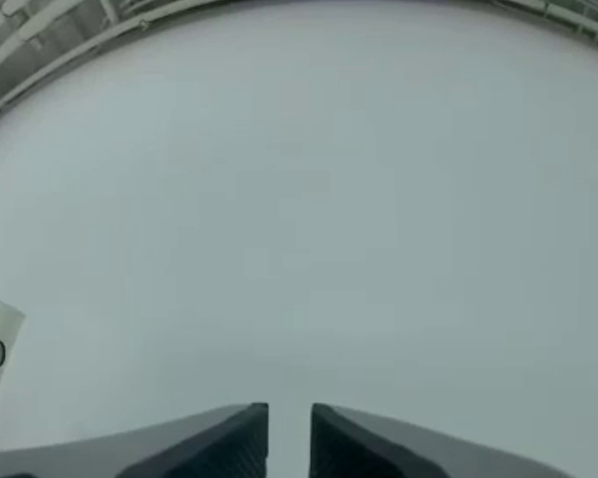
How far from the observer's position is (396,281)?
269mm

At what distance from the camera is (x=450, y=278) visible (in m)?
0.265

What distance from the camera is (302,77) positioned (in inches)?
20.45

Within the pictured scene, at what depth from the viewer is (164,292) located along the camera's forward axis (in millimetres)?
294

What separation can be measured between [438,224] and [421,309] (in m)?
0.114

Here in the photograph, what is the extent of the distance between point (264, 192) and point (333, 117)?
19.2 centimetres

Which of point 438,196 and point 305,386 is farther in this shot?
point 438,196

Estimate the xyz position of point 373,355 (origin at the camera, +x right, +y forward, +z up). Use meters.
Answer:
(0.073, 0.232, -0.110)

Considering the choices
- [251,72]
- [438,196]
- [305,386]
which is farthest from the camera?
[251,72]

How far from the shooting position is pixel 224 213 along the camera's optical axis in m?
0.348

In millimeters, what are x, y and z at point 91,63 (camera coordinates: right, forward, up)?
(-928, 911, 839)

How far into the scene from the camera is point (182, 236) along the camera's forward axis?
33.7 centimetres

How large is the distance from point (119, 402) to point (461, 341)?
374mm

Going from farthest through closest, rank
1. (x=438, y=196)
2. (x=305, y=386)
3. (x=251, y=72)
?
(x=251, y=72) > (x=438, y=196) > (x=305, y=386)

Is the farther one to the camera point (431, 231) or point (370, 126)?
point (370, 126)

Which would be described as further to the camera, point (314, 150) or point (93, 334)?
point (314, 150)

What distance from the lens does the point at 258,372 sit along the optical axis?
0.766 feet

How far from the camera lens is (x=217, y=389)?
0.226 metres

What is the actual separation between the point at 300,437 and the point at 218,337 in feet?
0.424

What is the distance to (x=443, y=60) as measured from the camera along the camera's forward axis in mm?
532

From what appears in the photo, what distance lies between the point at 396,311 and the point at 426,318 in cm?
3.2

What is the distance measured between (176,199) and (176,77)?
465 millimetres

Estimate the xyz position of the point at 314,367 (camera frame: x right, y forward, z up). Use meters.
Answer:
(0.016, 0.231, -0.121)
